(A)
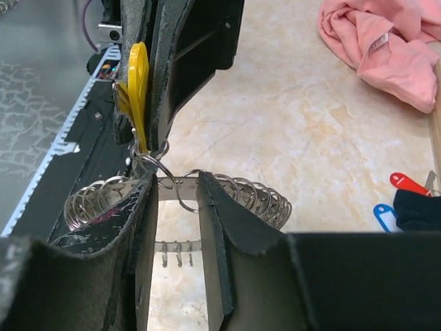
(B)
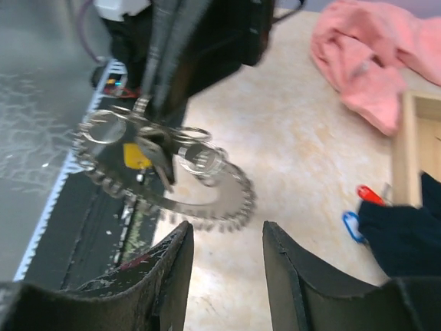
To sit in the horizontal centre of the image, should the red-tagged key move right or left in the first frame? left
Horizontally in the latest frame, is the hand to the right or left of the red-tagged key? left
